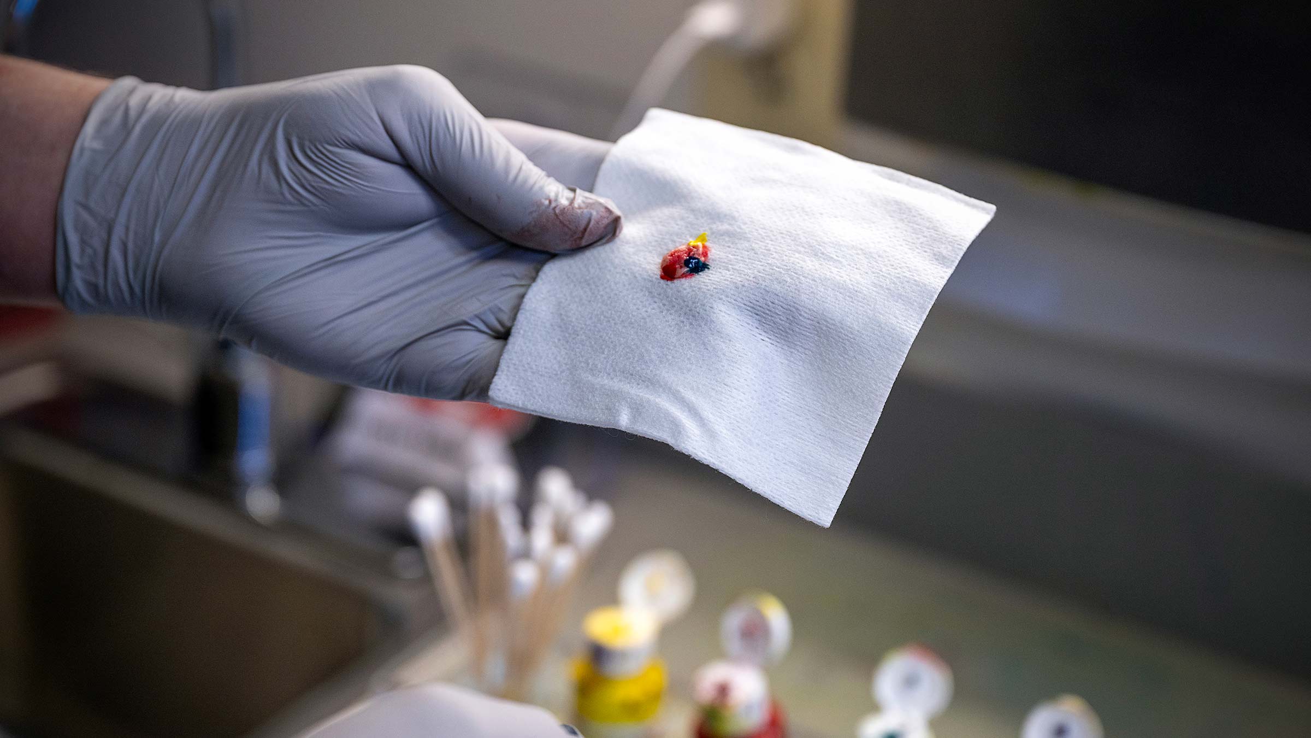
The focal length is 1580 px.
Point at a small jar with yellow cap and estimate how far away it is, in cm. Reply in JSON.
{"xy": [631, 648], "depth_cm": 57.3}
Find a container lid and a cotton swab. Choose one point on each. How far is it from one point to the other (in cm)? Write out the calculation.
Container lid: pixel (913, 681), depth ≈ 56.8 cm
Cotton swab: pixel (489, 550), depth ≈ 62.2 cm
Offset across the image ≈ 16.4 cm
Depth offset = 62.2 - 56.8 = 5.4 cm
Straight-line distance = sqrt(offset across the image^2 + depth offset^2) = sqrt(16.4^2 + 5.4^2) = 17.3 cm
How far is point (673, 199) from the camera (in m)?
0.455
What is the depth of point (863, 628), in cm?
70.3
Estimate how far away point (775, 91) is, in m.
0.701
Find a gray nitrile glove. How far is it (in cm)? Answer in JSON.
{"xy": [324, 221], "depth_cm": 47.3}
